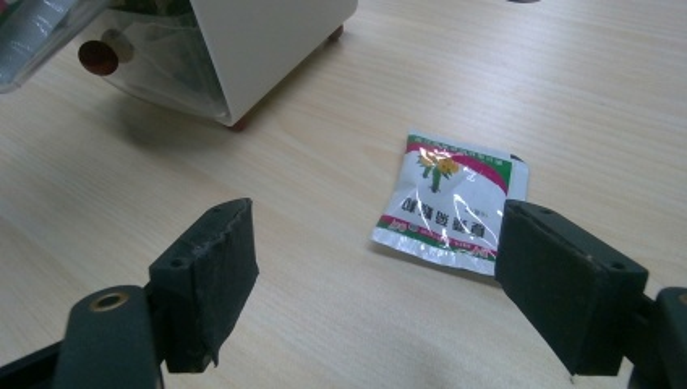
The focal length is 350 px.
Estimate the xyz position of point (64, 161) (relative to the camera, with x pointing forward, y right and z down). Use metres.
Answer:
(0.214, -0.171, -0.020)

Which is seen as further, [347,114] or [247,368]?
[347,114]

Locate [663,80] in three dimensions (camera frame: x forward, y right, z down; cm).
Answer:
(24.6, 22.5, -8.0)

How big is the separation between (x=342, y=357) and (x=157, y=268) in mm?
101

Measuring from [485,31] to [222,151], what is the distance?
0.233 metres

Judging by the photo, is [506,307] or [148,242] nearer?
[506,307]

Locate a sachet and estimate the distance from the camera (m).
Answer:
[452, 201], 0.178 m

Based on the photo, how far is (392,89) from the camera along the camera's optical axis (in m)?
0.247

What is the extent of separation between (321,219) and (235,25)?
10.6 centimetres

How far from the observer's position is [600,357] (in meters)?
0.069

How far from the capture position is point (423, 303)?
6.12 inches

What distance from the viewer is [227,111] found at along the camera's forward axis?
0.196m

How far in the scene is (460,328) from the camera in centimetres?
14.9

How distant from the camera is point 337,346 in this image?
146 millimetres

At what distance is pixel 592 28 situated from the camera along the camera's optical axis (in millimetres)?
290

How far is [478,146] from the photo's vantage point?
0.202 m

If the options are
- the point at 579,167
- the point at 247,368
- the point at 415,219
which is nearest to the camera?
the point at 247,368

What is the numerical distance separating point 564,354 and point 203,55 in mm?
179
